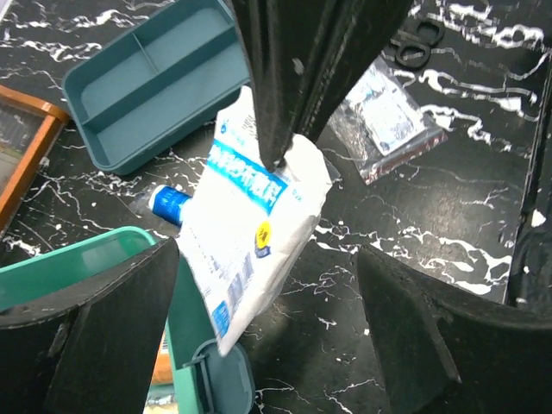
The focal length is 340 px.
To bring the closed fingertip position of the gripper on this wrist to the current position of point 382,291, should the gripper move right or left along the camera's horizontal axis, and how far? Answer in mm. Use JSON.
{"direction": "right", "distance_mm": 41}

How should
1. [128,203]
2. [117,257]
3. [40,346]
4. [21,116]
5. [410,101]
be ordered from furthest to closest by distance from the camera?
[21,116] → [128,203] → [410,101] → [117,257] → [40,346]

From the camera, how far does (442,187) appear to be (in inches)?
12.17

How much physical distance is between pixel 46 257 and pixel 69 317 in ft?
0.613

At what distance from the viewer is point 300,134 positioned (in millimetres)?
133

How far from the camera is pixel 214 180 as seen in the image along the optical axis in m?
0.183

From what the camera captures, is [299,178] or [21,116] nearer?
[299,178]

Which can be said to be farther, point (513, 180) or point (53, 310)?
point (513, 180)

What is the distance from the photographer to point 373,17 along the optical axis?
0.363ft

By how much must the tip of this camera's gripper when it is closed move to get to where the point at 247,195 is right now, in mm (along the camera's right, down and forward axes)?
(-9, -25, 9)

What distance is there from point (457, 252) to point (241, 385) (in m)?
0.215

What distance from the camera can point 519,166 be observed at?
30.1 cm

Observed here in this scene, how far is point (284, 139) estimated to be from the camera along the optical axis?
13.1 centimetres

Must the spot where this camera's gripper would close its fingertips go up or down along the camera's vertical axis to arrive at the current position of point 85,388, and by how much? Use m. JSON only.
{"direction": "down", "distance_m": 0.024}

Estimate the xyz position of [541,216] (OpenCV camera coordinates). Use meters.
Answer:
(0.234, 0.007, 0.287)

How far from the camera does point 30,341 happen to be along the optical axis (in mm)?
61

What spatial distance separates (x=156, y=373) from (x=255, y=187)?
0.203 metres

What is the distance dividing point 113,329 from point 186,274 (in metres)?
0.155

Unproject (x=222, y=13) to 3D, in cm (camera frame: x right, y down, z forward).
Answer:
(-5.7, -23.6, 40.4)

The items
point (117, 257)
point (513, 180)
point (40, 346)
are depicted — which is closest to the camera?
point (40, 346)

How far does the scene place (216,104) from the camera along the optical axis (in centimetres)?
35.7

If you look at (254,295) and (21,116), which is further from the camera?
(21,116)

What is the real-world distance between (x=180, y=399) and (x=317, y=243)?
17.9 centimetres

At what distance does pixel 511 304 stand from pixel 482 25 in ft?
0.909

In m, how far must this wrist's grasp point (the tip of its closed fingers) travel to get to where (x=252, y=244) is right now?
0.007

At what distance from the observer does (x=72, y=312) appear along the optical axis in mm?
75

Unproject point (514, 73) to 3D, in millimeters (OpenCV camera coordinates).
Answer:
(237, -131, 324)
